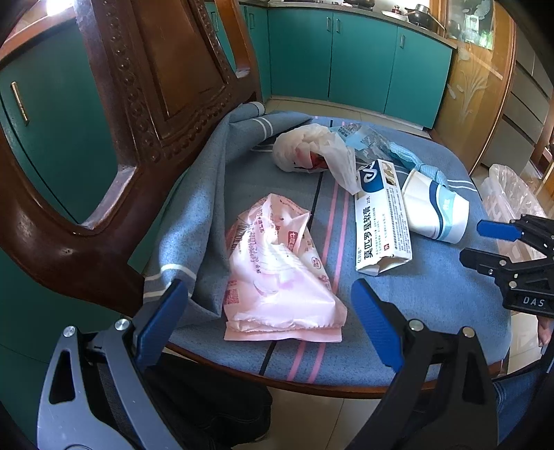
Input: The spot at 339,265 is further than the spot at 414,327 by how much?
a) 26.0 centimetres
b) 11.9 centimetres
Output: b
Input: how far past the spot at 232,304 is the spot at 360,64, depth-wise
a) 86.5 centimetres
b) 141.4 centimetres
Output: a
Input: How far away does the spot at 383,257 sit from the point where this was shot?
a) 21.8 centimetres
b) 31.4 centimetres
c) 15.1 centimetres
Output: c
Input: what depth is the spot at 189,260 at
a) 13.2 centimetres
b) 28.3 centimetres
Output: a
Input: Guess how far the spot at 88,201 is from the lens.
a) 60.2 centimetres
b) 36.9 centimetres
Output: b
